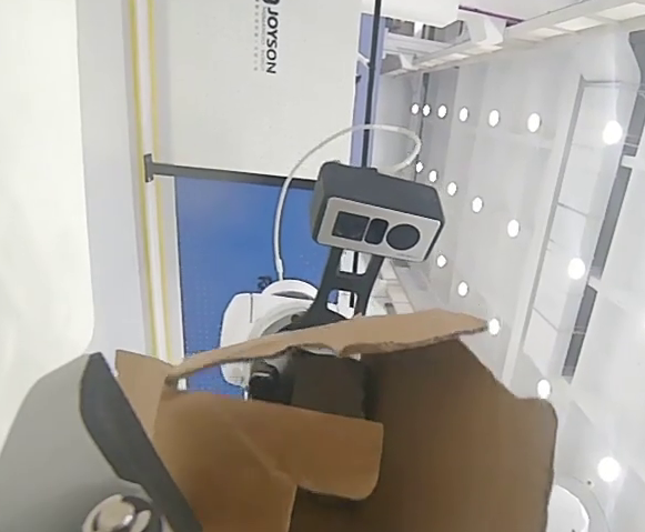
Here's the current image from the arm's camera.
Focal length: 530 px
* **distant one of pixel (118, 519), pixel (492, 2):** pixel (492, 2)
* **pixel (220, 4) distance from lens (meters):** 2.8
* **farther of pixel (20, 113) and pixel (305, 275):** pixel (305, 275)
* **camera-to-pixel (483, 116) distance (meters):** 8.4
